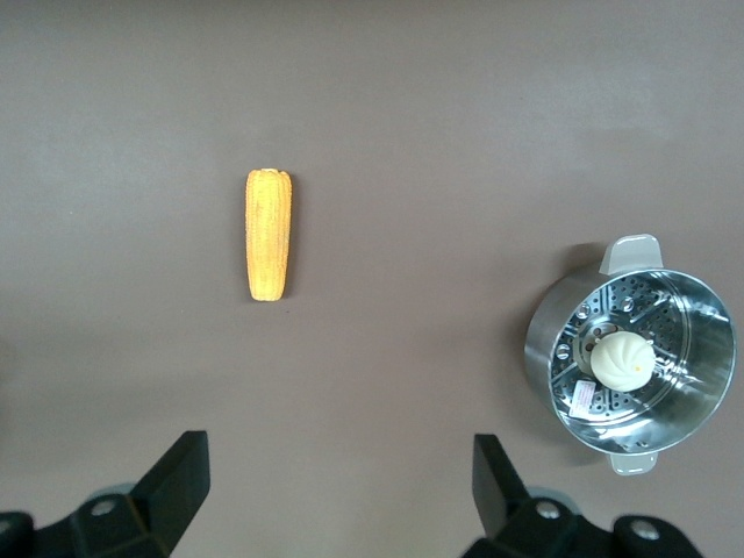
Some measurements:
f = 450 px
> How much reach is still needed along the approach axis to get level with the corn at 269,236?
It's 349 mm.
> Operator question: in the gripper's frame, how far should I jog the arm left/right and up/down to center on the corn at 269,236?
The gripper should go 104 mm to the left and 69 mm up.
